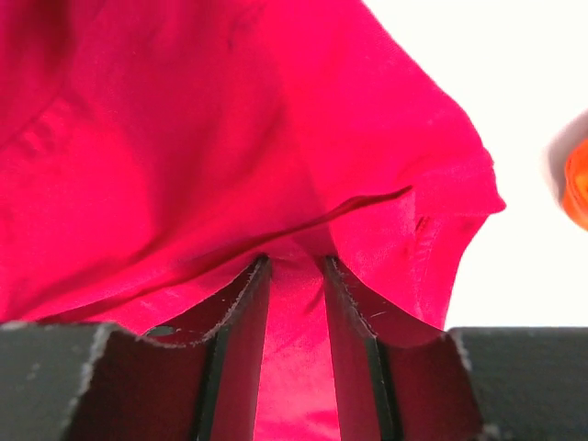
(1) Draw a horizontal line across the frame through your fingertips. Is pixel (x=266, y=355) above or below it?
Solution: Pixel (x=266, y=355) appears below the fingertips in the frame.
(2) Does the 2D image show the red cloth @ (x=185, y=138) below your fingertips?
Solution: No.
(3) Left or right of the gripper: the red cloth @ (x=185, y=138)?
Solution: For the red cloth @ (x=185, y=138), it's left.
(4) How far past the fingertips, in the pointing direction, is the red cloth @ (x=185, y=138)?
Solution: Close to 2.0 cm.
